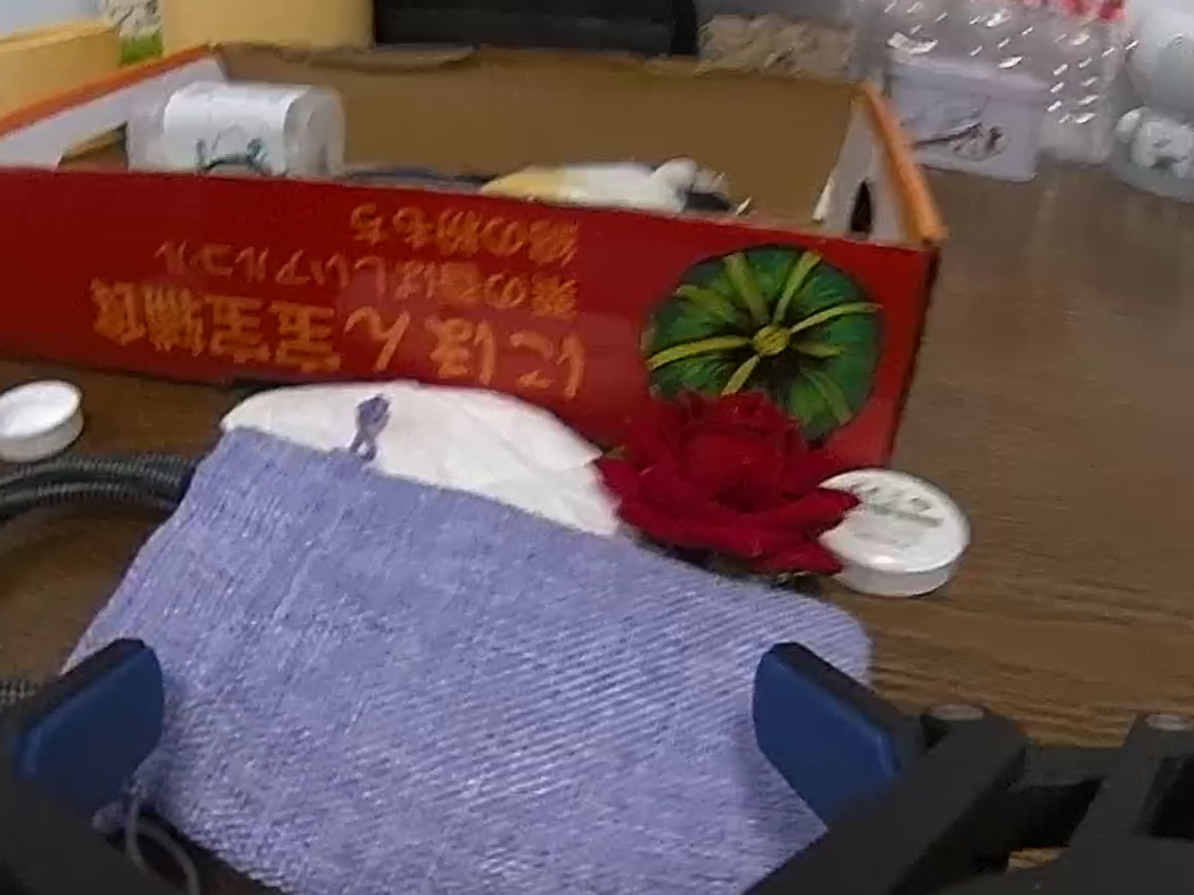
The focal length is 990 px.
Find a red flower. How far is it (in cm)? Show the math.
Pixel: (728, 477)
Edges: (624, 444), (851, 508)
Size in pixels = √((851 - 624)² + (508 - 444)²) = 236 px
True size ≈ 5.5 cm
Depth = focal length · true size / size in pixels = 990 · 5.5 / 236 = 23.1 cm
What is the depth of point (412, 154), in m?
0.478
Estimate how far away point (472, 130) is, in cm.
46.2
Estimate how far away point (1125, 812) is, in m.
0.066
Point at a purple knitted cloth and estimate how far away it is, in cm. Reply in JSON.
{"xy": [433, 704], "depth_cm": 16.7}
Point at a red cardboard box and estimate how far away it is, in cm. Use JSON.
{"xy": [43, 248], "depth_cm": 28.8}
